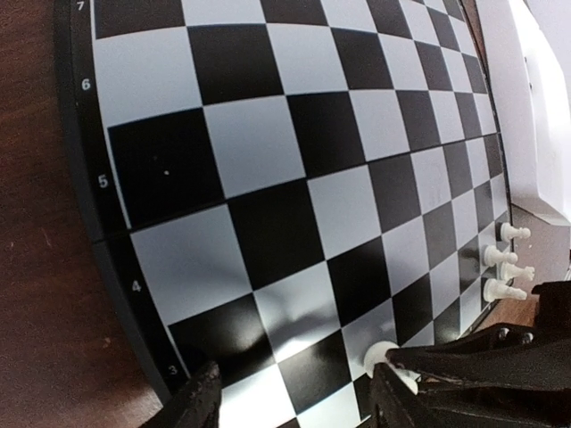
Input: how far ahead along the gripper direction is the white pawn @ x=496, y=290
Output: About 8.4 centimetres.
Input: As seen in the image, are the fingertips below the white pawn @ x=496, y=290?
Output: Yes.
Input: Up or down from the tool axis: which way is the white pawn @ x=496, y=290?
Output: In the gripper's frame, the vertical direction toward the white pawn @ x=496, y=290 is down.
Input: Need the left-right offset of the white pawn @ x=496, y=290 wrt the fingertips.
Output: 14.6 centimetres to the right to line up with the white pawn @ x=496, y=290.
